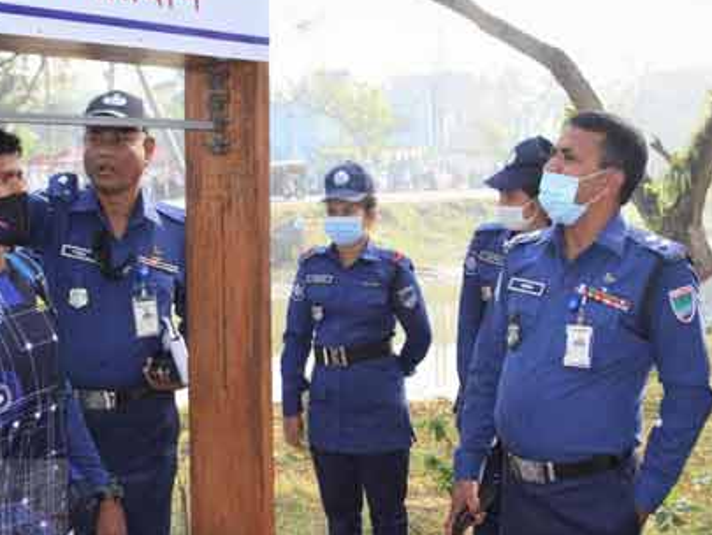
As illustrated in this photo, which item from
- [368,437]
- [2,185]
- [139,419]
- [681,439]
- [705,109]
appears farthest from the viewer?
[705,109]

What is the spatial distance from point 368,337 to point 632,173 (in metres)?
1.81

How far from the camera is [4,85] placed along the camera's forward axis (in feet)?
84.1

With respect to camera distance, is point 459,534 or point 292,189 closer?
point 459,534

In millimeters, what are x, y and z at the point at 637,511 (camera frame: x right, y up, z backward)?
(807, -699, -3016)

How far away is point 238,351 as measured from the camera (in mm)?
3028

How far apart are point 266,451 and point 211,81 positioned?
1.07 m

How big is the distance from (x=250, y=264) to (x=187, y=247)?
0.26m

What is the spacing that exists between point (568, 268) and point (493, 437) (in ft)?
2.01

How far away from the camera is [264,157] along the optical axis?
2.97 m

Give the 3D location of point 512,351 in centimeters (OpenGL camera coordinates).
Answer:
(48, -26, -322)

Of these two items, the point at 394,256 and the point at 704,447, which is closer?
the point at 394,256

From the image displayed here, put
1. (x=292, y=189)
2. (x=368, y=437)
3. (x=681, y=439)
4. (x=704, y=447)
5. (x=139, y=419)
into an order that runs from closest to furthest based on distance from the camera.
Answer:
(x=681, y=439) < (x=139, y=419) < (x=368, y=437) < (x=704, y=447) < (x=292, y=189)

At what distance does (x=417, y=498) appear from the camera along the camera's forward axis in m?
8.00

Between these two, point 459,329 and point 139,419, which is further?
point 459,329

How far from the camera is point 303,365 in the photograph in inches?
199

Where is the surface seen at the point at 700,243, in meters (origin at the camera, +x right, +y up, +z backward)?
(4.16, 0.29, -12.72)

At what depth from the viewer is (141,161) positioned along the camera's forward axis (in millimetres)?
3796

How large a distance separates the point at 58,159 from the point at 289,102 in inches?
1593

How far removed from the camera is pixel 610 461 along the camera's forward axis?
9.90 ft

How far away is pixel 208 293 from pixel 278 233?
114ft

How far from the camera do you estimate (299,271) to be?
16.2 feet

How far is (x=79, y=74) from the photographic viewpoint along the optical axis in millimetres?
40665
